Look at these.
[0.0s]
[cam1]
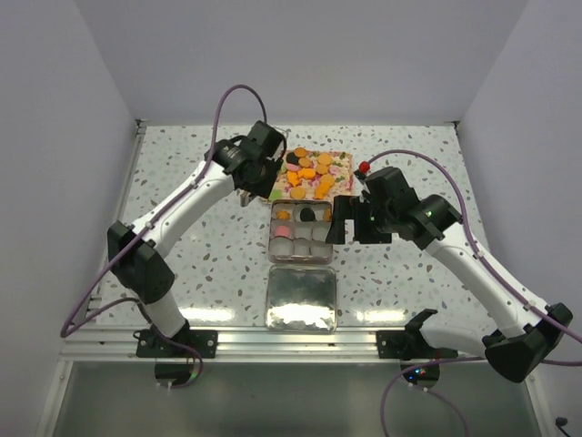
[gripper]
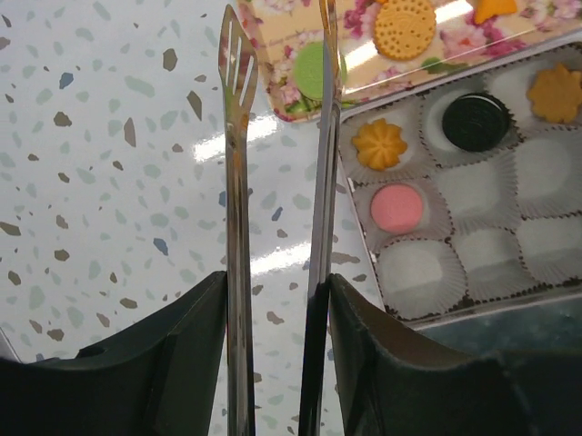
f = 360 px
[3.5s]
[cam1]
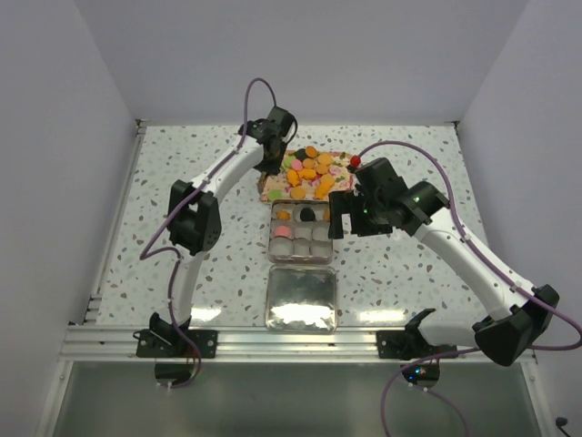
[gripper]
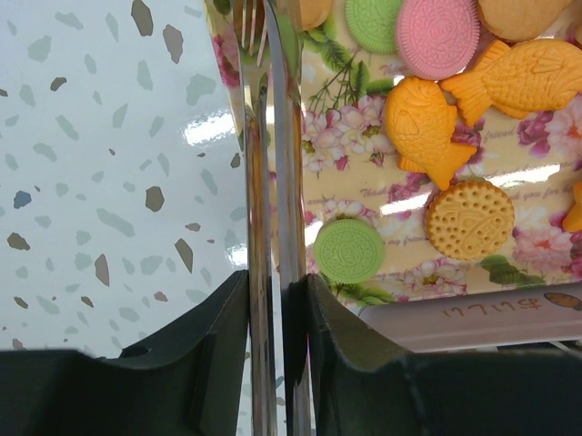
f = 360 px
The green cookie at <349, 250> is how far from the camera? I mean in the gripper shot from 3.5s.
22.3 cm
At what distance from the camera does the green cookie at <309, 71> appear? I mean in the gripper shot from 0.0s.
29.4 cm
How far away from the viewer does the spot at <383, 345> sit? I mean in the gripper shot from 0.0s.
7.5 cm
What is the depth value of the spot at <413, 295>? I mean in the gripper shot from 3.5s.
22.2 cm
